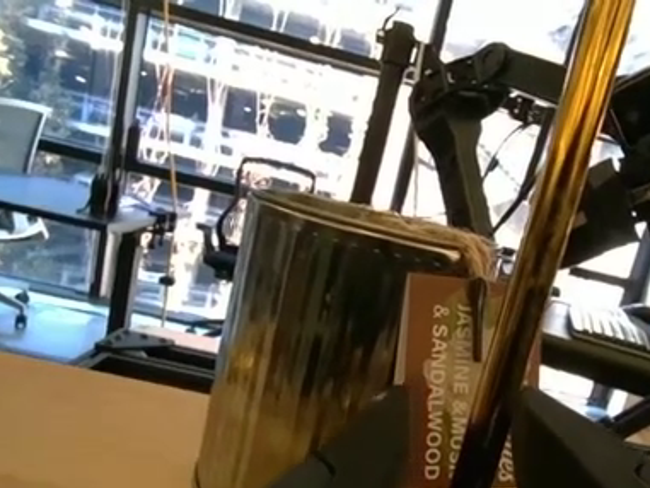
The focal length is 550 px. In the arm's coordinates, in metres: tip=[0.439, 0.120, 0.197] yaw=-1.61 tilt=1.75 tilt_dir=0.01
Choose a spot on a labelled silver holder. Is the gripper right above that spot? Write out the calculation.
Labelled silver holder: at (326, 369)
Where the gripper would land: below the picture
Error right in the picture ≈ -0.029 m
Error up in the picture ≈ 0.026 m
Picture right, in the arm's axes = (cos(yaw), sin(yaw)) = (cos(-1.61), sin(-1.61)) = (-0.039, -0.999)
Picture up, in the arm's axes = (-sin(yaw), cos(yaw)) = (0.999, -0.039)
Move = error right × picture right + error up × picture up = -0.029 × (-0.039, -0.999) + 0.026 × (0.999, -0.039) = (0.027, 0.028) m
Target = tip + move = (0.439, 0.120) + (0.027, 0.028) = (0.466, 0.148) m
Length of the move = √(0.027² + 0.028²) = 0.039 m
Lined up (within 0.02 m)? 0.039 ≥ 0.02, so no
